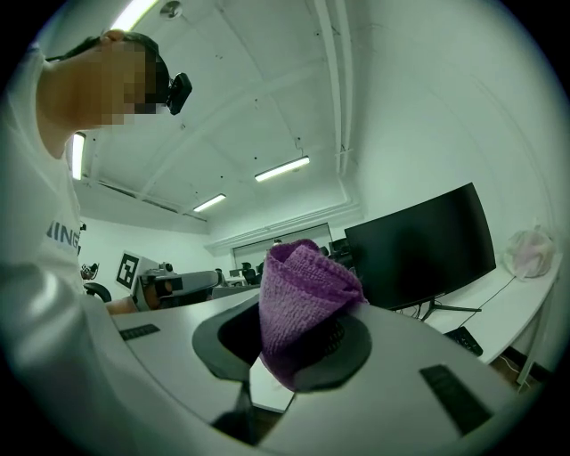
Of the spot at (256, 107) and the spot at (337, 221), the more distant from the viewpoint is the spot at (337, 221).
The spot at (220, 126) and the spot at (355, 148) are two hundred eighty-three centimetres apart.
The spot at (220, 126) lies at roughly two hundred one centimetres from the camera.
The distance between the camera and the spot at (355, 148) comes out to two hundred fifty-nine centimetres.
The scene depth at the spot at (338, 219) is three hundred seventy-eight centimetres.
In this image, the depth of the spot at (177, 253) is roughly three hundred seventy-three centimetres.
The range from the camera to the spot at (234, 191) is four hundred nine centimetres.
